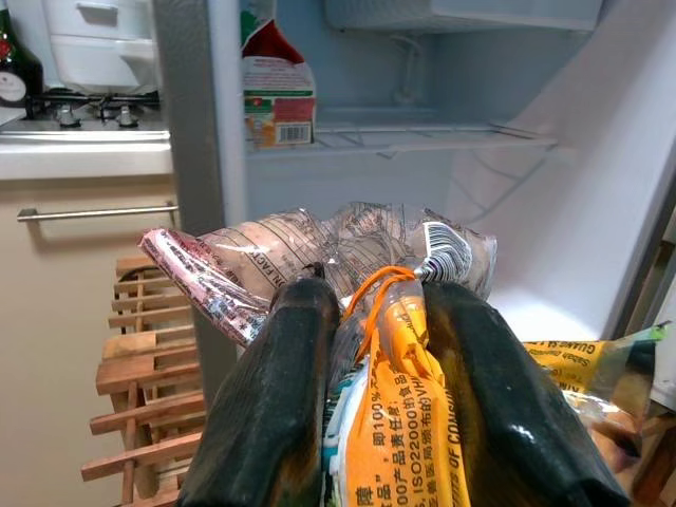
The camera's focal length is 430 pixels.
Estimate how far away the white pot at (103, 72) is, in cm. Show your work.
Real size ~ 9.3 cm
Endpoints: (103, 92), (105, 39)
Size in pixels = sqrt((105 - 103)**2 + (92 - 39)**2) = 53 px
Depth = focal length * real size / size in pixels = 430 * 9.3 / 53 = 75.5 cm
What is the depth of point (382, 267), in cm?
11.1
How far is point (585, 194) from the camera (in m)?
0.436
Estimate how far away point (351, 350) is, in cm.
9.0
